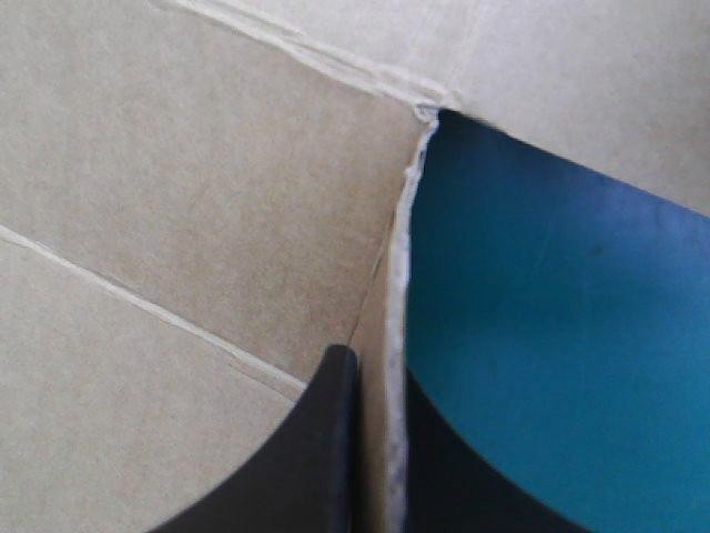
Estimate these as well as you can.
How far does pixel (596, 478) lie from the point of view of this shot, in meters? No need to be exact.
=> 0.16 m.
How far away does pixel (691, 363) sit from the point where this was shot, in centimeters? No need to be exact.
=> 14 cm.
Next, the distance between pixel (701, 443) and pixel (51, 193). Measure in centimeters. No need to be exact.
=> 21 cm.
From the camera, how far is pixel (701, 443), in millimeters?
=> 146 mm.
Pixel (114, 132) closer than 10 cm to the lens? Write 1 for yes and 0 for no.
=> 0
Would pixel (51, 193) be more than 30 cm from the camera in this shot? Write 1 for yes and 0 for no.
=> 0
